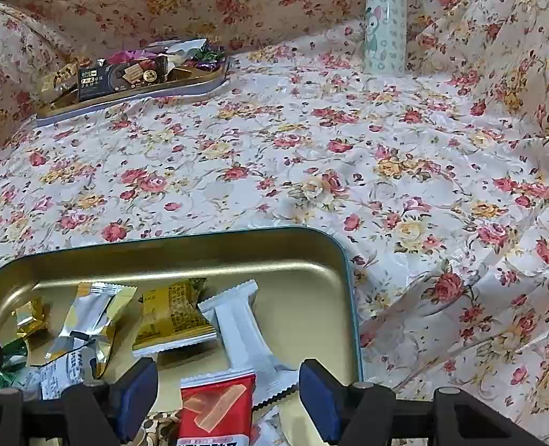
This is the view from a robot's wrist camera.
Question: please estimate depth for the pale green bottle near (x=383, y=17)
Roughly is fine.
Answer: 52 centimeters, roughly.

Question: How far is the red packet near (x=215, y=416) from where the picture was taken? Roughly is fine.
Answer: About 18 centimeters.

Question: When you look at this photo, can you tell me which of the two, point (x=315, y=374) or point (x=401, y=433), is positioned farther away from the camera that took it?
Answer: Point (x=315, y=374) is further.

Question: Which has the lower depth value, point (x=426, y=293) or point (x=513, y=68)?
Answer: Point (x=426, y=293) is nearer the lens.

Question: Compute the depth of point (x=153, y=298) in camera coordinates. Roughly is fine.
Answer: It's about 25 centimeters away.

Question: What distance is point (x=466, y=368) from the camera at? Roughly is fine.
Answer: Somewhere near 29 centimeters.

